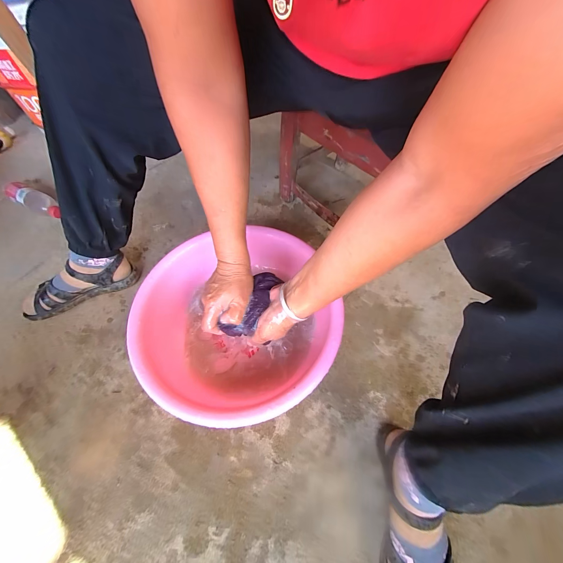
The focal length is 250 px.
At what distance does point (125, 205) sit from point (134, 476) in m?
0.481

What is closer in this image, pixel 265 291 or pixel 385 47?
pixel 385 47

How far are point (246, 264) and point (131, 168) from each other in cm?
26.5

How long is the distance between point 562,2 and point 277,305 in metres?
0.327

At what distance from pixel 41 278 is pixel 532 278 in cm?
89.1

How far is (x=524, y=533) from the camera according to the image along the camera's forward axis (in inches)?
14.64

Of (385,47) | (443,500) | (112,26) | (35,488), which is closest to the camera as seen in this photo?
(385,47)

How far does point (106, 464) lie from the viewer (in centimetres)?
42.1

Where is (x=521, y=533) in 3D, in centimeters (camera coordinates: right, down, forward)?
(36.0, 37.8, 37.1)

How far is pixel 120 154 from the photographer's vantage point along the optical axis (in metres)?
0.400

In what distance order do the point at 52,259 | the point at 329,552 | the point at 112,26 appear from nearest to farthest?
the point at 112,26 → the point at 329,552 → the point at 52,259

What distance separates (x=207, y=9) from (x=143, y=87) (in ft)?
0.699

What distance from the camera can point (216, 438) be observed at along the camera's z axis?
43.9cm

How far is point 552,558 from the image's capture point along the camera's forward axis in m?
0.358

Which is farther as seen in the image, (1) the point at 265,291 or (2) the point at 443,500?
(1) the point at 265,291

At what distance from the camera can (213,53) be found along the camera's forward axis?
23.3 centimetres

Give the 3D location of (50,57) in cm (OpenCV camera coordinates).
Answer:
(-29.4, -28.6, 31.6)

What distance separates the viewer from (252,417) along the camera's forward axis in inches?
13.81

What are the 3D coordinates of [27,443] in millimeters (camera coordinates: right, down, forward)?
(-443, 283, 432)

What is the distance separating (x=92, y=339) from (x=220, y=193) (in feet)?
1.515

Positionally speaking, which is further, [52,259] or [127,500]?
[52,259]

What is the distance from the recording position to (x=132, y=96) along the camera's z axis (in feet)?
1.174

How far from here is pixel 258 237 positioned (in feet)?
1.720
